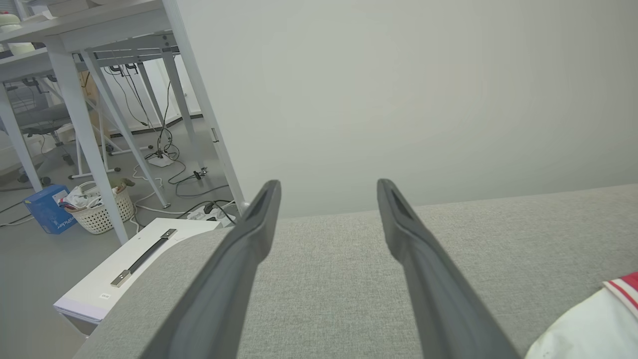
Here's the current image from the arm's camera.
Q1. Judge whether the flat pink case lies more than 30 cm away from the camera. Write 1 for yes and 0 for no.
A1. I can't see the flat pink case here.

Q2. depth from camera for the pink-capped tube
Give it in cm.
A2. I don't see any pink-capped tube in this image.

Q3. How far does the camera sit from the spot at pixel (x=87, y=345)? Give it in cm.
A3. Its depth is about 24.9 cm.

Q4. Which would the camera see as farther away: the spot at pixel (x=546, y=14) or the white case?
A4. The white case is further.

